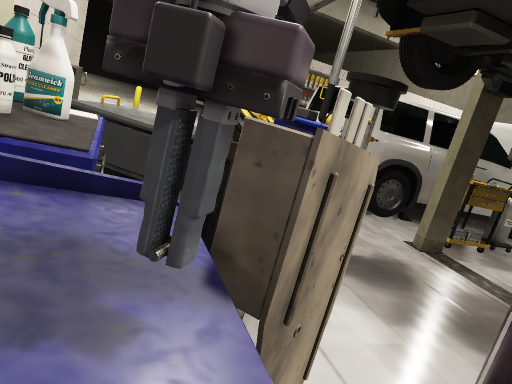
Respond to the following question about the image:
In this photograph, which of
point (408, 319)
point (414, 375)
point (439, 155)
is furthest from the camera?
point (439, 155)

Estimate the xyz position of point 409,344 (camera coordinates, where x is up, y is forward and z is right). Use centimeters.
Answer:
(-84.1, 210.8, 84.6)

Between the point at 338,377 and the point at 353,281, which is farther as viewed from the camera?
the point at 353,281

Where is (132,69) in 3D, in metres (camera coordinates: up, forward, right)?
(0.070, 0.218, -0.071)

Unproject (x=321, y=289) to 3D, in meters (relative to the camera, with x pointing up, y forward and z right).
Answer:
(-0.176, 0.690, 0.118)

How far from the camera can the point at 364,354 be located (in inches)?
74.68

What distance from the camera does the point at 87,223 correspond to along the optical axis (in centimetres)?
43.4

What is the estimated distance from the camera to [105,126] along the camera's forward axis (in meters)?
1.628

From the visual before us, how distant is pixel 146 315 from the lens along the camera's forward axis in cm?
29.9

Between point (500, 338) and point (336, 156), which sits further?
point (500, 338)

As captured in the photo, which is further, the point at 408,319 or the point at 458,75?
the point at 458,75

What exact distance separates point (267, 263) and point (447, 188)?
12.984 feet

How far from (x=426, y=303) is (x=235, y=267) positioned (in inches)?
104.50

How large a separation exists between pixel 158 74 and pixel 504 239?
19.596ft

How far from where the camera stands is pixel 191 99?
9.51 inches

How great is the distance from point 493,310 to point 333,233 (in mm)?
3002

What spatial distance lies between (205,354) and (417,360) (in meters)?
2.052

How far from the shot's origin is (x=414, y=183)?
525.2 cm

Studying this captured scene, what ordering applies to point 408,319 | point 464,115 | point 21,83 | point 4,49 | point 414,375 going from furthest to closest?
point 464,115 → point 408,319 → point 414,375 → point 21,83 → point 4,49

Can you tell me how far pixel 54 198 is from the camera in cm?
48.0

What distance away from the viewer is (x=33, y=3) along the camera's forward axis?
2.409 m

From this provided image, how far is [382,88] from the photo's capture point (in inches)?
108.86

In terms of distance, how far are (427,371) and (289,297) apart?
5.752ft
